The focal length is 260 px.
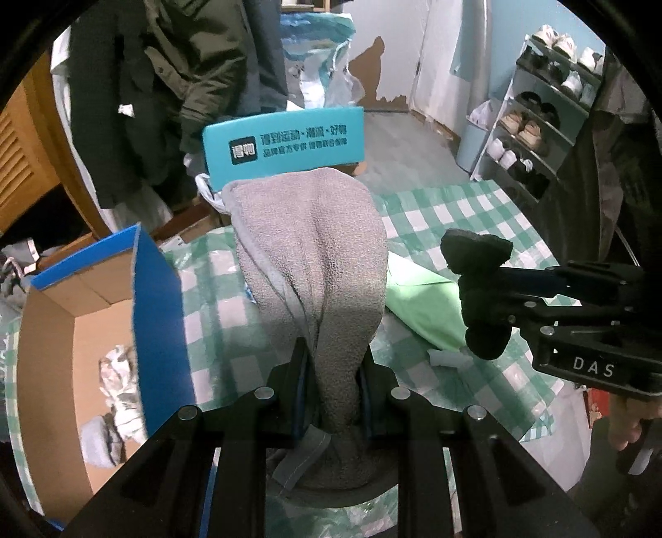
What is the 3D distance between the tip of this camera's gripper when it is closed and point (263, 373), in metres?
0.139

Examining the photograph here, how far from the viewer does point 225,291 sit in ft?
0.907

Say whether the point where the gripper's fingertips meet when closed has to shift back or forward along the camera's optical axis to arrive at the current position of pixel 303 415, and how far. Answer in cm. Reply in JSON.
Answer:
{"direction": "back", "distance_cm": 5.7}

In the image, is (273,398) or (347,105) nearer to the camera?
(273,398)

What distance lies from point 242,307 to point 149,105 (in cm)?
45.6

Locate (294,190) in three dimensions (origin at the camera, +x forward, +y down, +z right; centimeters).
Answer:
(16.3, -6.0, -2.4)

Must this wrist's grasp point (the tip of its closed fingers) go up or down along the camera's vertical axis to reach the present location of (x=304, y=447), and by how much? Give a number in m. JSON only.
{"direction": "down", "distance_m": 0.019}

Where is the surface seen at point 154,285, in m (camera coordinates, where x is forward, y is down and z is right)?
(0.201, 0.006, -0.168)

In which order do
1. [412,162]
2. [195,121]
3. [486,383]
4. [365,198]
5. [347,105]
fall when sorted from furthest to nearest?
[412,162], [347,105], [195,121], [486,383], [365,198]

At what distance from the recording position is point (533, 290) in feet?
0.437

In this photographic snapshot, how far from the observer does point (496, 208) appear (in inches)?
16.13

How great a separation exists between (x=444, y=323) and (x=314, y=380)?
10.16 inches

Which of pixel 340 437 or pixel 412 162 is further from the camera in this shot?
pixel 412 162

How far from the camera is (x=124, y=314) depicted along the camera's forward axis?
25.7 centimetres

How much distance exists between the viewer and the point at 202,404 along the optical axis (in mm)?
215

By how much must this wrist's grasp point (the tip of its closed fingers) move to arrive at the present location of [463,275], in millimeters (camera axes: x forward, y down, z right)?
(23, -37, 90)

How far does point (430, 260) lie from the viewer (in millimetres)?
350

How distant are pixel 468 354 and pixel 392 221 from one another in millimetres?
219

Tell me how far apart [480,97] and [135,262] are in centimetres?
159.2

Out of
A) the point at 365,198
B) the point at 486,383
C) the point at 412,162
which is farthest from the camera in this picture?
the point at 412,162

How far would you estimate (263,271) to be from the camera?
129 mm

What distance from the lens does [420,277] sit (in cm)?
33.0

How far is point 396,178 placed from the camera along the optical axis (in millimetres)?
1044

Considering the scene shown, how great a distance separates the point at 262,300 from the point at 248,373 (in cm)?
14.4

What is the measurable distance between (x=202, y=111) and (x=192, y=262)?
0.285 m

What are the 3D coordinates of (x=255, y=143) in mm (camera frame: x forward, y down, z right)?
(424, -261, -143)
